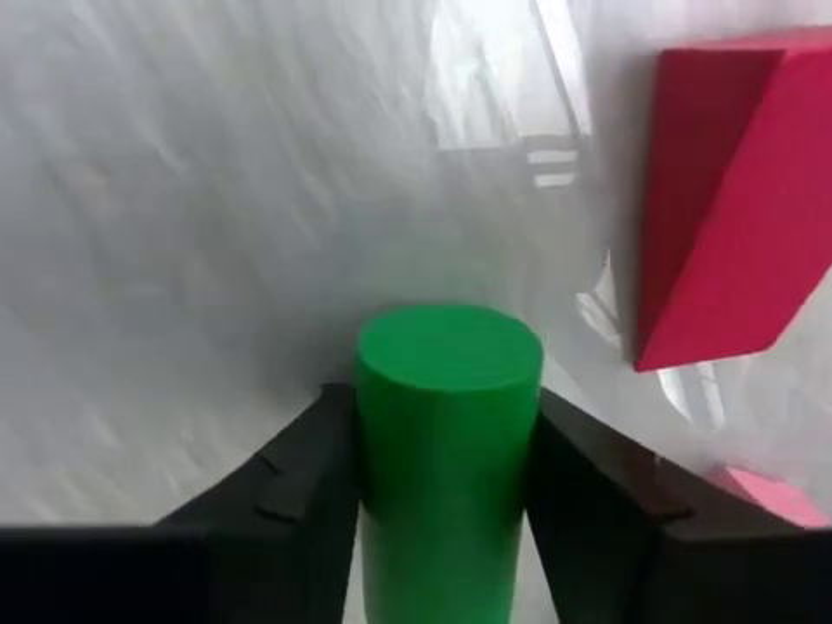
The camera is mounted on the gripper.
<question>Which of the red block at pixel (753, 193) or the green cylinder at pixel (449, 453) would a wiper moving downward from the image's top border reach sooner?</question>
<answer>the red block</answer>
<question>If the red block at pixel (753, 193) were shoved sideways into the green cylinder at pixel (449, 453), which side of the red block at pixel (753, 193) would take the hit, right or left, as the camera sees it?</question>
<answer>left</answer>
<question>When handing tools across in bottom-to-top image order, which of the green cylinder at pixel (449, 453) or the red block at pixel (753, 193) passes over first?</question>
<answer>the green cylinder</answer>
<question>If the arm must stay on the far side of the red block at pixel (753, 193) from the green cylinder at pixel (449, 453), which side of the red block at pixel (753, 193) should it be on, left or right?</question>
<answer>right</answer>
